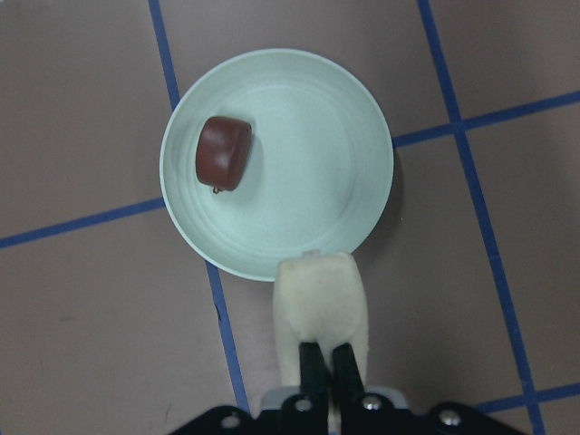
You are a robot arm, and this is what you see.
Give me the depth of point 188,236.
35.9 cm
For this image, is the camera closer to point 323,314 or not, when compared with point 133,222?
Yes
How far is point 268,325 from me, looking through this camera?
37.3 cm
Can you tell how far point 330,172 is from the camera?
37.0 cm
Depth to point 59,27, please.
40.5 cm
